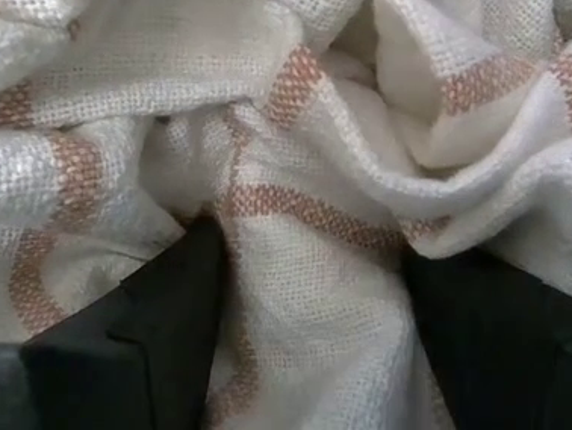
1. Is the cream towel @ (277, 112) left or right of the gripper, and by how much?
0.8 cm to the left, roughly.
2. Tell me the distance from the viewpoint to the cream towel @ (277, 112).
Around 8.3 cm.
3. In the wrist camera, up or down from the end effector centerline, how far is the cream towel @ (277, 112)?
Just 3.5 cm up.
